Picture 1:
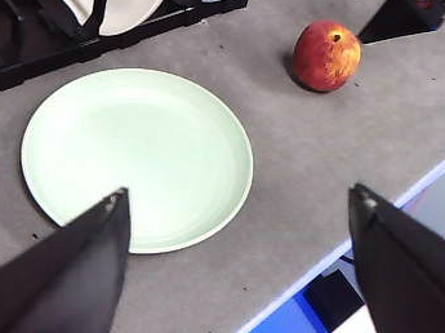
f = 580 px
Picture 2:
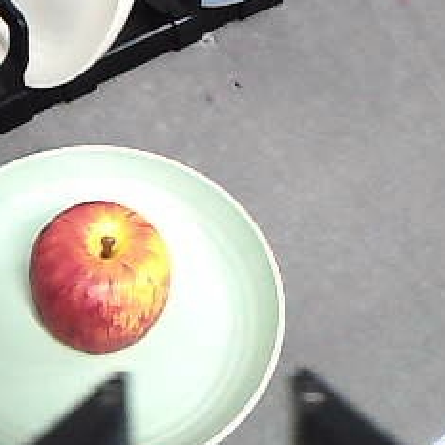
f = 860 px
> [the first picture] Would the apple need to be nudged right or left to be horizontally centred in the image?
left
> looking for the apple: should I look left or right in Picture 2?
left
